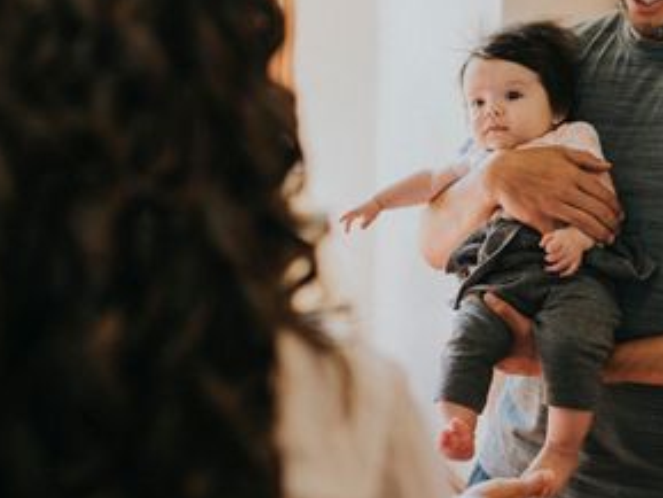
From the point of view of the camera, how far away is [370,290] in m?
3.83

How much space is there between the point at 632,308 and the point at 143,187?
1.16 meters

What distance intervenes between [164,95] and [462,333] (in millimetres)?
1157

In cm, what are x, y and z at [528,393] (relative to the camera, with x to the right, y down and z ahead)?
(30, 22, 178)

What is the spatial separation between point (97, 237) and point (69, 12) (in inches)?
5.0

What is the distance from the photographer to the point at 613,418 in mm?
1685

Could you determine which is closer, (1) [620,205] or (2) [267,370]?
(2) [267,370]

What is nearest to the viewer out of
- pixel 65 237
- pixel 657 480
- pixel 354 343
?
pixel 65 237

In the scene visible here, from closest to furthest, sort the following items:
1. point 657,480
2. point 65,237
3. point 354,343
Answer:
point 65,237, point 354,343, point 657,480

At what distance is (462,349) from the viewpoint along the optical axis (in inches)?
68.4

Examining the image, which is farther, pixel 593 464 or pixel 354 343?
pixel 593 464

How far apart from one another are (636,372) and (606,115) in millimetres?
392

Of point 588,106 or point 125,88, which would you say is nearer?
point 125,88

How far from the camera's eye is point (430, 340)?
2.89 metres

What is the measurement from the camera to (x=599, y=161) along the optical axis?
65.6 inches

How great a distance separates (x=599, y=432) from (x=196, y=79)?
1.18 metres

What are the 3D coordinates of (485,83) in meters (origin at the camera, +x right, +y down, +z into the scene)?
(0.25, -0.27, 1.88)

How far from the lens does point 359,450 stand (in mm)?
770

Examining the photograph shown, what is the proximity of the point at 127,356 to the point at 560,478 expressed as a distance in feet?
3.52

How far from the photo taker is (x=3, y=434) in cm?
64

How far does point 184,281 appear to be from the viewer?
663 millimetres

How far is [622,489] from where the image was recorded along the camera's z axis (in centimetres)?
166

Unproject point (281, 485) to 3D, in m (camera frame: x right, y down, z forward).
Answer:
(-0.03, 0.14, 0.71)
